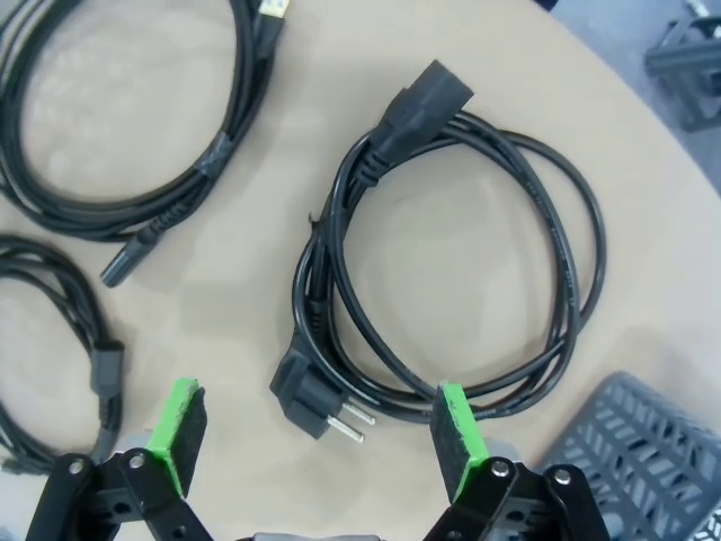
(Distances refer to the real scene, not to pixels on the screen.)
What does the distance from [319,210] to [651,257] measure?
19.9 centimetres

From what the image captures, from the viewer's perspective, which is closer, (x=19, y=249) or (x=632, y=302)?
(x=19, y=249)

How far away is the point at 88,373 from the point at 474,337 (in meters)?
0.228

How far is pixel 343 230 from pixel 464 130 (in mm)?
73

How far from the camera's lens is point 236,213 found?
0.623 ft

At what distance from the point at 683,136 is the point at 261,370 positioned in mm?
1462

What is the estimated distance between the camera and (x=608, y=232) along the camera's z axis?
20.1cm

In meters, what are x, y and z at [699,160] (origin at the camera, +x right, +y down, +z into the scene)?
(1.160, -0.414, 1.013)

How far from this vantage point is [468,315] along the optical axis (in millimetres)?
209

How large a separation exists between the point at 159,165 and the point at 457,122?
14.6 cm

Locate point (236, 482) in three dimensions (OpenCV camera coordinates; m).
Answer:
(-0.078, 0.127, 0.231)

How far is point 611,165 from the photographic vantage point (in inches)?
7.54

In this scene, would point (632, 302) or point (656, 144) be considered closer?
point (656, 144)

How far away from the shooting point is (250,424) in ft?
0.721

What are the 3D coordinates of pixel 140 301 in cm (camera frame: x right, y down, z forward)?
(-11.7, 1.1, 19.8)

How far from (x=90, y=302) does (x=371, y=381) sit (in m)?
0.156

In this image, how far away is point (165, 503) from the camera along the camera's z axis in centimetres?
8.0

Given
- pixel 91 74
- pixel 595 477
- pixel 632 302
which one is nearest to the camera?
pixel 91 74

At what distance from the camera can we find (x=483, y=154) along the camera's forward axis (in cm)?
18.4

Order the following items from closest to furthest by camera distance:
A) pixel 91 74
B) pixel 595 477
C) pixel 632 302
1. pixel 91 74
2. pixel 595 477
3. pixel 632 302

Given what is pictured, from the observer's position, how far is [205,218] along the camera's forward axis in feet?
0.622

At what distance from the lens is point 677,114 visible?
38.16 inches

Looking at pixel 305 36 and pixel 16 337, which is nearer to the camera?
pixel 305 36
